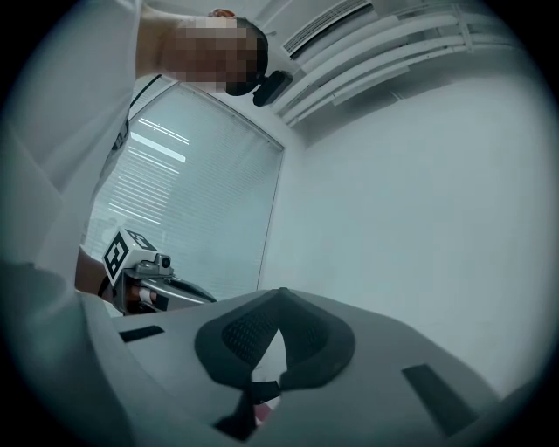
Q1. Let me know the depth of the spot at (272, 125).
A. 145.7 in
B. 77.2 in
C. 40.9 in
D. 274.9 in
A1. C.

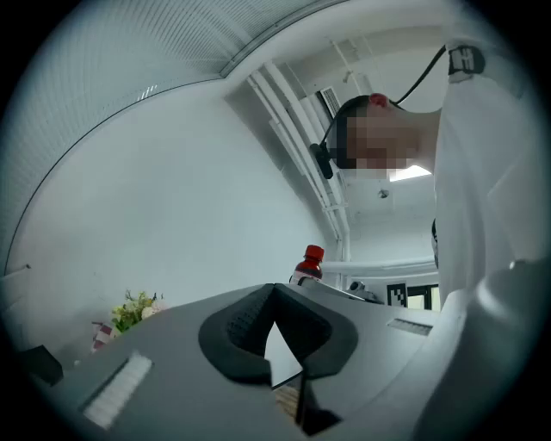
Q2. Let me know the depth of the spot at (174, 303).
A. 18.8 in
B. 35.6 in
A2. A.

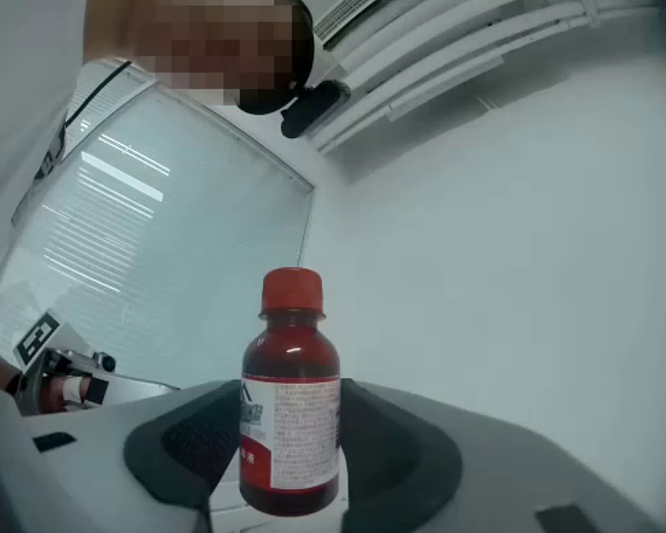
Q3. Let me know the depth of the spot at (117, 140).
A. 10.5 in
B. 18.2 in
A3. B.

